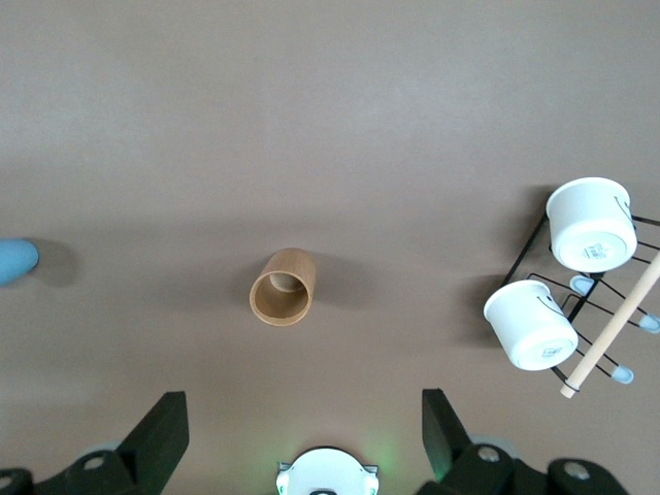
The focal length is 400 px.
Prompt: Estimate the distance between the camera and the surface at (124,422). (in m) Number only.
Response: 0.737

Prompt: Estimate the distance between the camera and the surface at (328,160). (in m) Number only.
Response: 0.605

Prompt: Estimate the distance between the camera and the surface at (637,117). (in m) Number only.
Response: 0.570

Prompt: Estimate the distance between the camera and the surface at (329,95). (in m) Number only.
Response: 0.582

Prompt: Estimate the distance between the camera and the surface at (345,251). (in m) Number only.
Response: 0.639

Prompt: Estimate the distance between the camera and the surface at (381,307). (in m) Number only.
Response: 0.659

Prompt: Determine whether the surface at (87,405) is positioned at a distance of less than 0.3 metres from the camera. (Y/N)
Response: N

